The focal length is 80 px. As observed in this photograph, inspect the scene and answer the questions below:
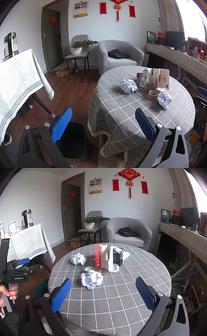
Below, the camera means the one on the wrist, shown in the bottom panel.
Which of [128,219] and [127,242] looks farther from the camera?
[128,219]

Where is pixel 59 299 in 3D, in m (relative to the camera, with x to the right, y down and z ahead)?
(-0.050, 0.050, 0.070)

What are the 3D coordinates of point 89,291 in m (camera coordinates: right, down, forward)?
(-0.036, 0.099, 0.195)

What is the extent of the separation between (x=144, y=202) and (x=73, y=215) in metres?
2.21

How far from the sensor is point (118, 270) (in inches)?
10.88

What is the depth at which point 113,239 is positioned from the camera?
3.712 ft

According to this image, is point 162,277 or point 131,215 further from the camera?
point 131,215

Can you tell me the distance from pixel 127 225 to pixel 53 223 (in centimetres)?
193.6

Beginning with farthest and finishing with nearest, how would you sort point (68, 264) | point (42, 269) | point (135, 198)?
1. point (135, 198)
2. point (42, 269)
3. point (68, 264)

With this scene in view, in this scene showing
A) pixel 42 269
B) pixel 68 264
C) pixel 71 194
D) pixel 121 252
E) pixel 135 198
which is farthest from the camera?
pixel 71 194

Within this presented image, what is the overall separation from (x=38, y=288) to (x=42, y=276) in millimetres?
660

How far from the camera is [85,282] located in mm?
200

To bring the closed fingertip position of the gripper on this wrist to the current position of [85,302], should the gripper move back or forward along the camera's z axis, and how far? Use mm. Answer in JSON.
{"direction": "forward", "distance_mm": 36}

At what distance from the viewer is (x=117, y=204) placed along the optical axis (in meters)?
1.40

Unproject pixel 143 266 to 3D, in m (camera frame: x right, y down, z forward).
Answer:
(0.159, 0.046, 0.283)

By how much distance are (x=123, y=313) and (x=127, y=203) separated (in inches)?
68.45

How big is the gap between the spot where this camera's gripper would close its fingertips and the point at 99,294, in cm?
8.8

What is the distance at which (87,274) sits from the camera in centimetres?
22.3

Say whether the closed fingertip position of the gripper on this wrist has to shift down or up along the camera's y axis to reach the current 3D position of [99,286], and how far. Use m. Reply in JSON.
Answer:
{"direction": "down", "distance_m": 0.051}

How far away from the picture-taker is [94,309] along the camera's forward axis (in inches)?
5.83

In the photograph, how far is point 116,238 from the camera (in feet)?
3.71

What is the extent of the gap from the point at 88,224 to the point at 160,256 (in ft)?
5.18

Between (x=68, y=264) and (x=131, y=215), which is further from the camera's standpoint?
(x=131, y=215)

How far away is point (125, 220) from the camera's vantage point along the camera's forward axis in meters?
1.43

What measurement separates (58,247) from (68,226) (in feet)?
2.65

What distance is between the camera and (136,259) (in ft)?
1.10

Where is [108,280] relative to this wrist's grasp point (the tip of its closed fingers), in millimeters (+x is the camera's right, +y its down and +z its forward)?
(15, 41, 102)
